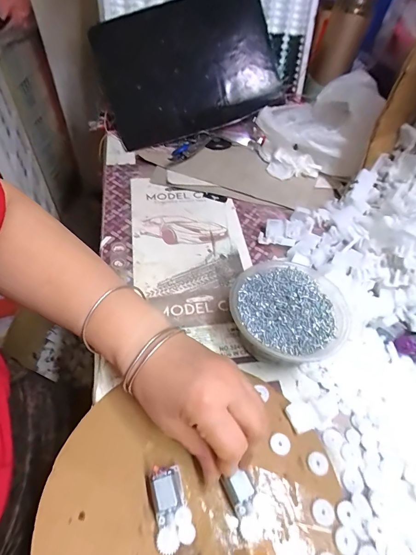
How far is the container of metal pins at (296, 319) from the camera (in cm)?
32.6
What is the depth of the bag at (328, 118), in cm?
52.3
